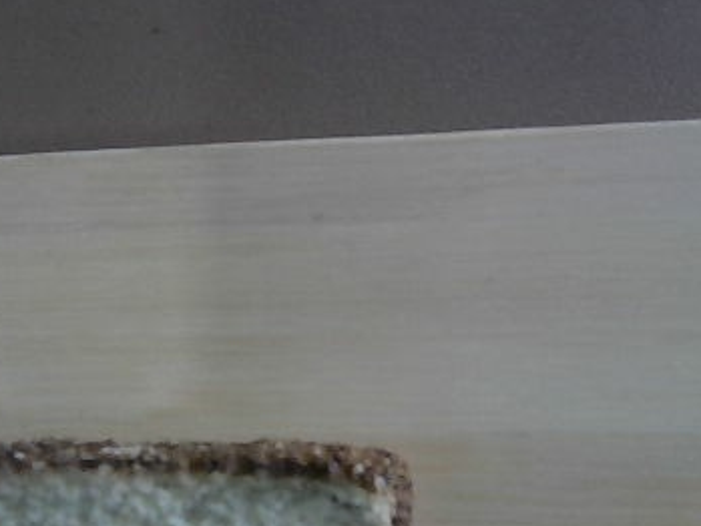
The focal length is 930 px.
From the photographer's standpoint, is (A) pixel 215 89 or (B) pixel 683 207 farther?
(A) pixel 215 89

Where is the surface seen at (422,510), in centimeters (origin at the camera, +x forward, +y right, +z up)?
(16.6, 1.3, -4.5)

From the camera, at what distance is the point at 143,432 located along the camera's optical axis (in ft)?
0.57

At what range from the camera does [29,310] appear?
0.18 meters

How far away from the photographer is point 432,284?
6.72 inches

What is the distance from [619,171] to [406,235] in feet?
0.13

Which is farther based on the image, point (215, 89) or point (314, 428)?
point (215, 89)

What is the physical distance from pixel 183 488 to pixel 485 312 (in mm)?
62

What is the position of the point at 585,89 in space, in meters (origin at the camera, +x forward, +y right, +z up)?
(0.182, 0.045, 0.033)

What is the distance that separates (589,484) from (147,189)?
99 mm

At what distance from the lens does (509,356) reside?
0.17 meters

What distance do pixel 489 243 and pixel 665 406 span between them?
0.138 ft

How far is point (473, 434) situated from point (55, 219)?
9.0cm

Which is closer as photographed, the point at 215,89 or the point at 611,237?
the point at 611,237

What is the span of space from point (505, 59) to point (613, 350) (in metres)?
0.06

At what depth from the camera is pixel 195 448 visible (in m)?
0.16

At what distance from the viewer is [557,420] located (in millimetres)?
165

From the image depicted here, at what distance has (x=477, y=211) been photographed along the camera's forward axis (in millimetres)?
172

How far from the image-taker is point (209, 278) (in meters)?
0.18

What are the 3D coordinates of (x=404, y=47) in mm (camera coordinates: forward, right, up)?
(188, 11, 43)

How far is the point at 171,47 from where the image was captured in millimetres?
194
